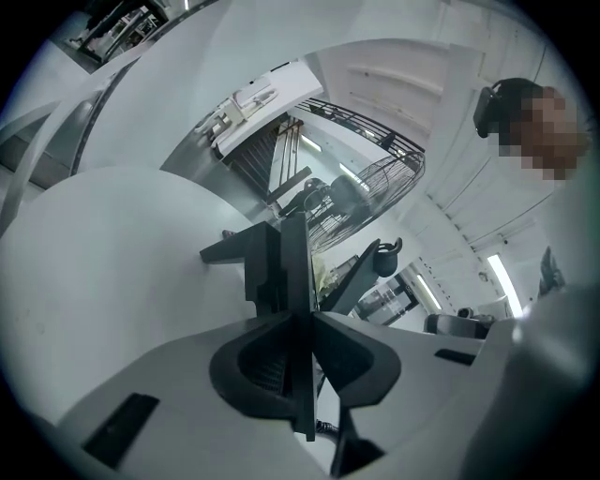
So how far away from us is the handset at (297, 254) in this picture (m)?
Its depth is about 0.11m.
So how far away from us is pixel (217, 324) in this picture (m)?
Its depth is about 0.12m.
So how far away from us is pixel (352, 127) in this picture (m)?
Its depth is about 3.34m.
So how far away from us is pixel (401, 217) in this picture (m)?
Its depth is about 2.86m.
